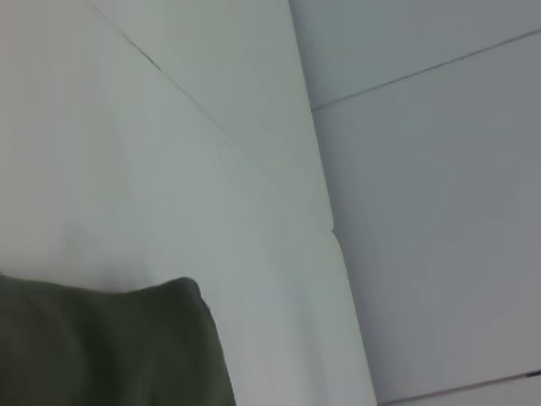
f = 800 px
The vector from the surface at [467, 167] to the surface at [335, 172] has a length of 0.16 m.
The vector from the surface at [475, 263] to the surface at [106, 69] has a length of 0.57 m.
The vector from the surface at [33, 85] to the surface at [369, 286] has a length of 0.63 m.
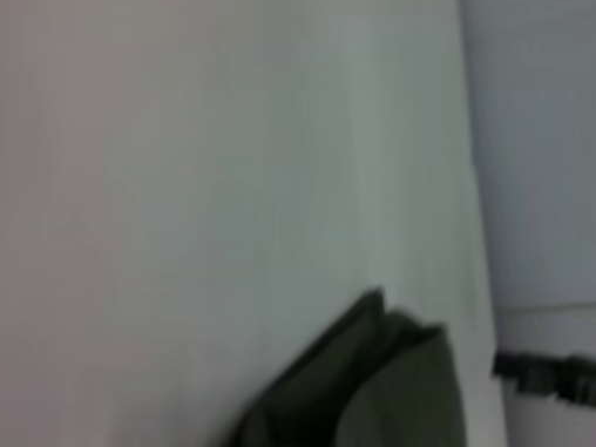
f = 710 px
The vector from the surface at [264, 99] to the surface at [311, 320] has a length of 0.12 m.
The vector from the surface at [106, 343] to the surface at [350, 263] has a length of 0.23 m.
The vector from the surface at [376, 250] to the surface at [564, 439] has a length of 0.46 m.
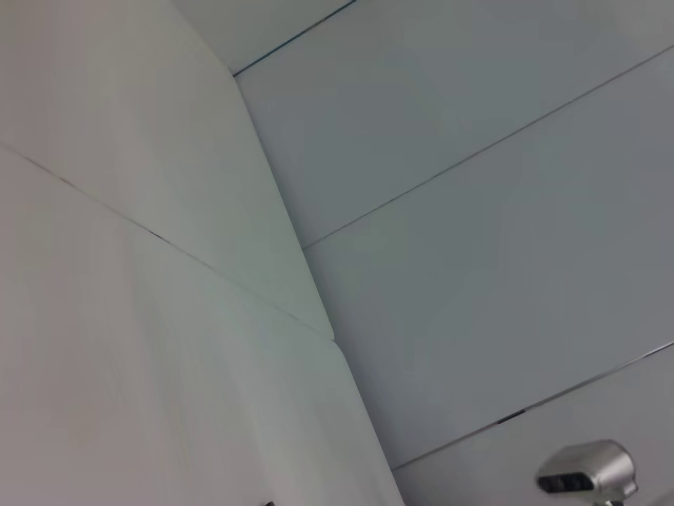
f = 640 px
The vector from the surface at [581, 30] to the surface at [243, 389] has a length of 0.79 m.
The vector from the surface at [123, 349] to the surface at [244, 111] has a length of 0.80 m.
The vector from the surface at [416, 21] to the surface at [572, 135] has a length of 0.34 m.
